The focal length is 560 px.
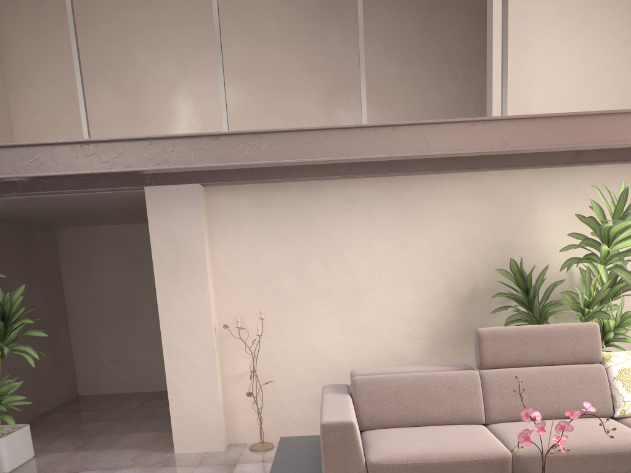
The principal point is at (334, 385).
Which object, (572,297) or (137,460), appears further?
(137,460)

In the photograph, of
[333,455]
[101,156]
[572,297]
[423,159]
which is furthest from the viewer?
[423,159]

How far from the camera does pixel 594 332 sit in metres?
3.53

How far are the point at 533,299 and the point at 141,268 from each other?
184 inches

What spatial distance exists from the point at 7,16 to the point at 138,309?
10.3ft

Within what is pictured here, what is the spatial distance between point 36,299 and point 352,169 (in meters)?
3.96

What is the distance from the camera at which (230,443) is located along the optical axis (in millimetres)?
4615

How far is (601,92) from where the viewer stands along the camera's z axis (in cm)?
418

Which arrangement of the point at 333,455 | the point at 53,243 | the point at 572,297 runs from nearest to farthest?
the point at 333,455
the point at 572,297
the point at 53,243

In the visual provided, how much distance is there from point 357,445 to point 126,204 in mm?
3357

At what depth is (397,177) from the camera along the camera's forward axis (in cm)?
420

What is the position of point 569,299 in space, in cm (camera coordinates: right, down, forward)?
(158, -58, 375)

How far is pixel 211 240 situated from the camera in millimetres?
4289

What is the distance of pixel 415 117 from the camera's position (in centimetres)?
581

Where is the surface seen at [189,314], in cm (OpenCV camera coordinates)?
(-109, -54, 422)

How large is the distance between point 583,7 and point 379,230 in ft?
7.08

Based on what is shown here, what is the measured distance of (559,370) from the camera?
138 inches

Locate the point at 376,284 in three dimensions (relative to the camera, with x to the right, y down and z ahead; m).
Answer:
(0.33, -0.79, 4.36)

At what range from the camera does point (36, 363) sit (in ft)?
19.8

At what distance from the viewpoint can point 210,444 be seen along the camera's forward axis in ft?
14.5

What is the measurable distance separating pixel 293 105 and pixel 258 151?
270 cm

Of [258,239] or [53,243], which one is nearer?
[258,239]

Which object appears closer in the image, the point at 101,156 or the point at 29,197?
the point at 101,156
